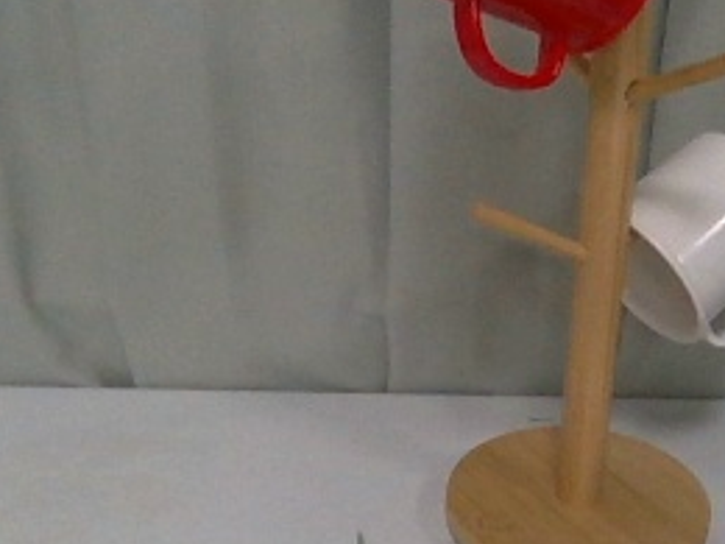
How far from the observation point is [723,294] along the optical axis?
1.552 feet

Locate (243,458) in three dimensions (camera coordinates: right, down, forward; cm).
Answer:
(-6.2, 10.0, 58.9)

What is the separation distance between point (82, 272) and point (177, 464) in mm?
114

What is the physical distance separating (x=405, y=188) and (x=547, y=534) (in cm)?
18.2

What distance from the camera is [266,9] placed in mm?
525

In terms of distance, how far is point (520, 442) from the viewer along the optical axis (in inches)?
22.31

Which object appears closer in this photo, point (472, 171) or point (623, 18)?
point (623, 18)

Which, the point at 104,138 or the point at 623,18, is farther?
the point at 104,138

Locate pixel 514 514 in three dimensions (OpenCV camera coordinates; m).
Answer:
(0.072, 0.114, 0.513)

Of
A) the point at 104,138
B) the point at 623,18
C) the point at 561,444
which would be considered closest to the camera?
the point at 623,18

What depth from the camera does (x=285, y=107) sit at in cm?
54.7

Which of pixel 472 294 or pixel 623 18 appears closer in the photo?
pixel 623 18

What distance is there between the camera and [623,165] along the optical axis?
0.446m

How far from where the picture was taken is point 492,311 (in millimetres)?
596

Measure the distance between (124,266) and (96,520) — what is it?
0.438 ft

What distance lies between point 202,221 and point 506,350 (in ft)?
0.584

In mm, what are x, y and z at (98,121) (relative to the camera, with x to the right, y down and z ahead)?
(-124, -70, 548)

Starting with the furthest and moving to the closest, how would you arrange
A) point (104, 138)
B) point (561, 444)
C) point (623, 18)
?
point (104, 138)
point (561, 444)
point (623, 18)

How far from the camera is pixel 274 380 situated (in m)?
0.642

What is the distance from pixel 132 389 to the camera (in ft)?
2.156

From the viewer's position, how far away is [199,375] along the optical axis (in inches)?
25.32

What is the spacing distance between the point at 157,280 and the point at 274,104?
0.392ft

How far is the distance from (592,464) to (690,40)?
199 millimetres
